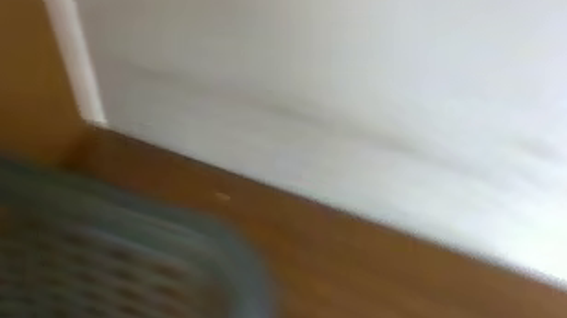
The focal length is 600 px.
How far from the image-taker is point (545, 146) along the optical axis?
0.580 meters

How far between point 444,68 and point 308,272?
265 millimetres

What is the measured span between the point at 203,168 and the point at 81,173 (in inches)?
6.31

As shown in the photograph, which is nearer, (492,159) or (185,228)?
(185,228)

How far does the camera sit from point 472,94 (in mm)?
575

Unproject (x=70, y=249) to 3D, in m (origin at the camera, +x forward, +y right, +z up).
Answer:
(0.404, -0.149, -0.063)

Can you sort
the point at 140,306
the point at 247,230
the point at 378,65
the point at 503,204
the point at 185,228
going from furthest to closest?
the point at 247,230 → the point at 503,204 → the point at 378,65 → the point at 140,306 → the point at 185,228

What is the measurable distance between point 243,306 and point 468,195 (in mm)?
393

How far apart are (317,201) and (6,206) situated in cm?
42.2

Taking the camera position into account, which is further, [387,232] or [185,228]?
[387,232]

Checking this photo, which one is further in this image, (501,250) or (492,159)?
(501,250)

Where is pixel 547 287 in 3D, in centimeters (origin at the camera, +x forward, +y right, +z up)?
(68.3, 28.7, -14.2)

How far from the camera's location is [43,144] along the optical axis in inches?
29.07

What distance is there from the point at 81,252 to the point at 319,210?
0.386 m

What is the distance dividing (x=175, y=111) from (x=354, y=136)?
233mm

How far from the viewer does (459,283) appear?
0.680 m

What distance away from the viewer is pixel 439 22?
54.2 cm

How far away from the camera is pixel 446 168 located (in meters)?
0.642

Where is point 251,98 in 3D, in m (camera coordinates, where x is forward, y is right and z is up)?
(0.687, -0.038, 0.069)

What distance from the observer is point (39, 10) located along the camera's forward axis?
0.678 metres

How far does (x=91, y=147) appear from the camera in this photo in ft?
2.613

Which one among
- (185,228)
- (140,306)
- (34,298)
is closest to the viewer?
(185,228)

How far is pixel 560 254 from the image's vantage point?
0.656 metres
